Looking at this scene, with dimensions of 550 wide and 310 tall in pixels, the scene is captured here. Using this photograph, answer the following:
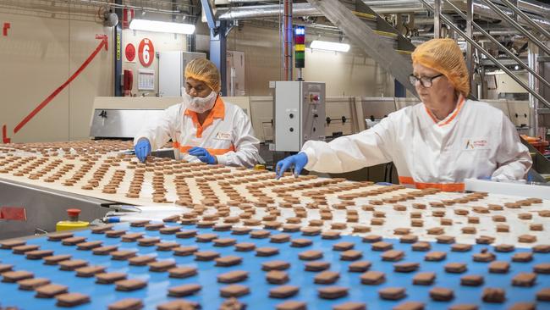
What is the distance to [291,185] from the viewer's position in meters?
3.45

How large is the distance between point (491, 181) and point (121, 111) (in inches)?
196

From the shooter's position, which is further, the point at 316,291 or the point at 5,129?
the point at 5,129

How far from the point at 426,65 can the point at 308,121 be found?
2.42 meters

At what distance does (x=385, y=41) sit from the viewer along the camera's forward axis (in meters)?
6.14

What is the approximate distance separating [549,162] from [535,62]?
2.72 meters

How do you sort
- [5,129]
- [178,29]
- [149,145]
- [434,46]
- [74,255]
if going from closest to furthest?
1. [74,255]
2. [434,46]
3. [149,145]
4. [5,129]
5. [178,29]

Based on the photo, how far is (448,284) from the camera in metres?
1.55

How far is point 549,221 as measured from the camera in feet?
7.77

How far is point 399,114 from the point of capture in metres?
3.85

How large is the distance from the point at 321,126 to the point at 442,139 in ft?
8.71

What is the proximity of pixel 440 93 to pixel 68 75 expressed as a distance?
271 inches

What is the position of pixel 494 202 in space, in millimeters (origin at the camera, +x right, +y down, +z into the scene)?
(877, 188, 2857)

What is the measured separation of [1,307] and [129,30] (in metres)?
9.32

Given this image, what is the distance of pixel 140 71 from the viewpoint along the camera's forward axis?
10.4 metres

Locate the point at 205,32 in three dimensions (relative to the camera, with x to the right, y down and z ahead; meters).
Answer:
(-1.15, -2.01, 11.78)

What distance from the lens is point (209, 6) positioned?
10.3m

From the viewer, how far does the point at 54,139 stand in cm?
925

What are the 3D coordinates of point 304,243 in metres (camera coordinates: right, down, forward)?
(0.08, 0.24, 1.95)

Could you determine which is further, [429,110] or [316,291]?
[429,110]

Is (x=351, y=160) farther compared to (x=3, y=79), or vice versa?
(x=3, y=79)

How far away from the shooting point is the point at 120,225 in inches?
91.0

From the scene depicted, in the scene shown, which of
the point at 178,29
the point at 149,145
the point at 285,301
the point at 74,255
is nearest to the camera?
the point at 285,301
